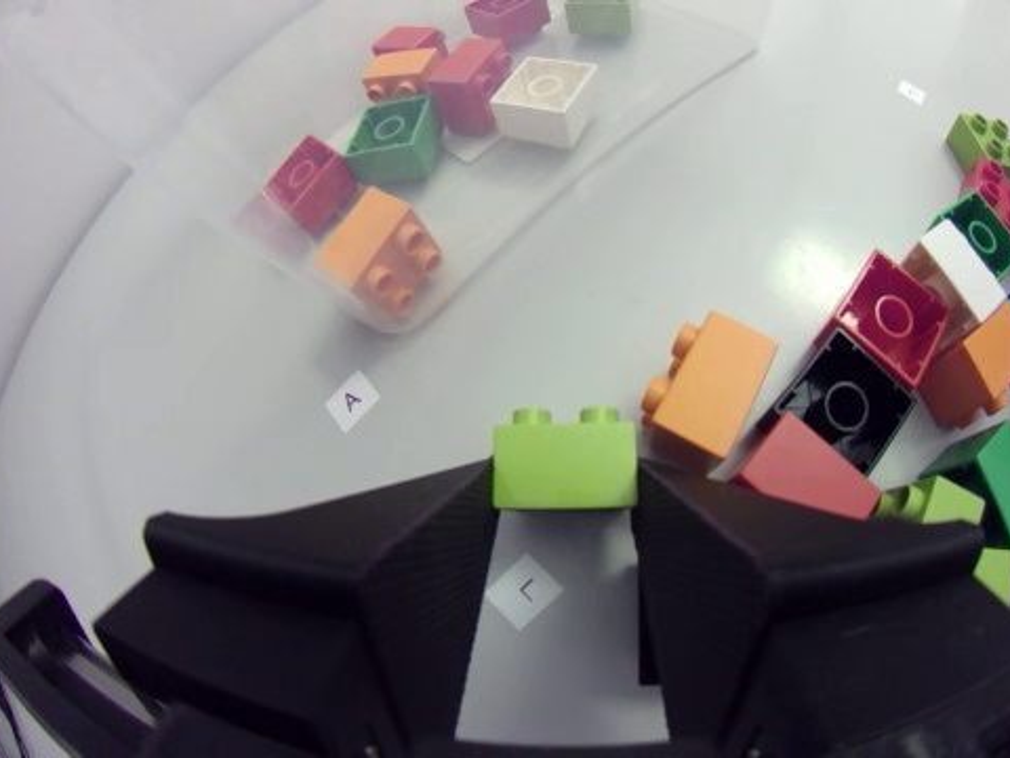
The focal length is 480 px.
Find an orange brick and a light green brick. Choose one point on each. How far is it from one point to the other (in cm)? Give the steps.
Orange brick: at (697, 399), depth ≈ 10.3 cm
Light green brick: at (567, 464), depth ≈ 10.4 cm
Difference across the image ≈ 3.3 cm
Depth difference = 10.4 − 10.3 = 0.1 cm
Straight-line distance = √(difference across the image² + depth difference²) = √(3.3² + 0.1²) = 3.3 cm
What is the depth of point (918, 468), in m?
0.113
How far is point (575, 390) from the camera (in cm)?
14.1
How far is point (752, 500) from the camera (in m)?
0.069
